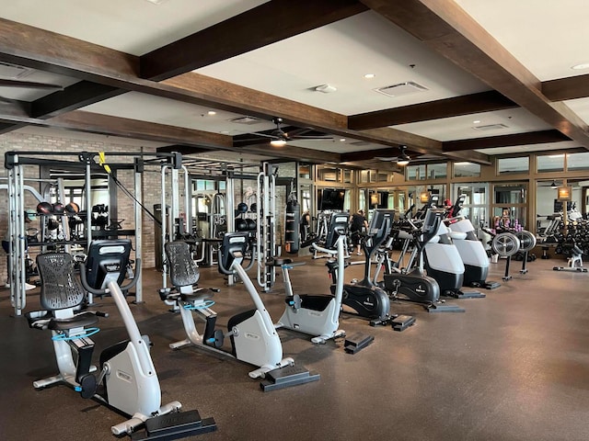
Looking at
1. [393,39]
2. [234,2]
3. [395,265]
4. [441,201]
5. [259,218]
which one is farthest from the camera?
[441,201]

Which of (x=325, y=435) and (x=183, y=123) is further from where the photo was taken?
(x=183, y=123)

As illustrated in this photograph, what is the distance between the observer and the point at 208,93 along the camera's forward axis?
5031 mm

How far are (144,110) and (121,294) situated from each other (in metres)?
4.43

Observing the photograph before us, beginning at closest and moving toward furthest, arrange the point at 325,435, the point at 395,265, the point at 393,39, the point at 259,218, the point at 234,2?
the point at 325,435 < the point at 234,2 < the point at 393,39 < the point at 259,218 < the point at 395,265

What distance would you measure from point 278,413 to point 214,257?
7.75 m

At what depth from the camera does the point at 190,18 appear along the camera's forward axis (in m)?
3.47

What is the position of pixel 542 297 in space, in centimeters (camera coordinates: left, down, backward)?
(-383, 119, -670)

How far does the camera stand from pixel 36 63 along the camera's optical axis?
3697mm

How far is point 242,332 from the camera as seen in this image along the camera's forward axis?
12.4ft

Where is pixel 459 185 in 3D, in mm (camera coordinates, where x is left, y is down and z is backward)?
(-4920, -1055, -12906)

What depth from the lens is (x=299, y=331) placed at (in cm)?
475

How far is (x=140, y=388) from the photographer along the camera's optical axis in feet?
9.16

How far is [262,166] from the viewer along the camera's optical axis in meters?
6.94

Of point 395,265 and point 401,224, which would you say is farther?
point 395,265

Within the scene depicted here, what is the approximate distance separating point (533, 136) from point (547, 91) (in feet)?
13.2

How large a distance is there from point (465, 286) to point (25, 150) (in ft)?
27.2

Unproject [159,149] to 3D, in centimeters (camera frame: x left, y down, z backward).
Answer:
(319, -169, -1027)

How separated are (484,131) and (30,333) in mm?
8390

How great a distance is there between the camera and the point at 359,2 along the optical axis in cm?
278

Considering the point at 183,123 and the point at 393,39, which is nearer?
the point at 393,39

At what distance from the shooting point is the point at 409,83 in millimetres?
5273

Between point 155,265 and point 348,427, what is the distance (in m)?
7.98
